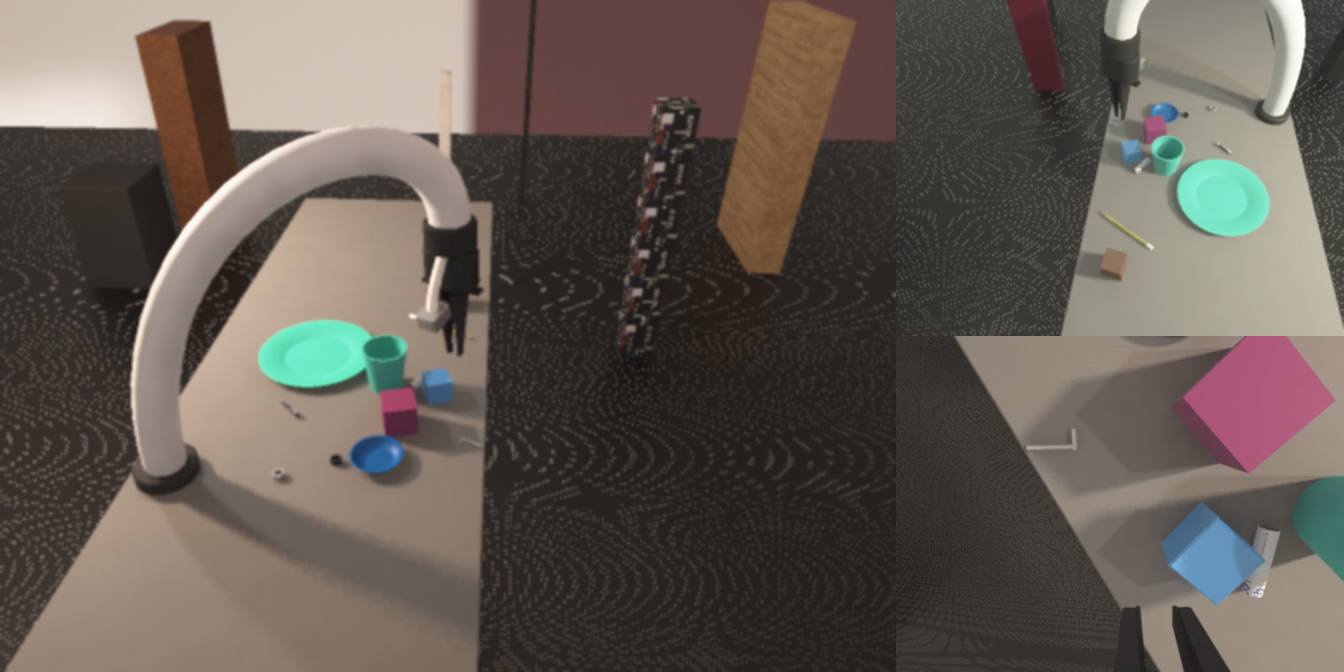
the hex key seen at (1057, 446) range from camera: 195 millimeters.
pixel (1120, 540) range from camera: 214 millimeters.
the cube seen at (1210, 554) range from camera: 170 millimeters.
the battery seen at (1267, 550) range from camera: 195 millimeters.
pixel (1031, 635) range from camera: 1341 millimeters.
pixel (1314, 496) range from camera: 182 millimeters.
larger camera distance pixel (905, 359) or pixel (1162, 448): Pixel (905, 359).
pixel (959, 612) depth estimate: 1331 millimeters.
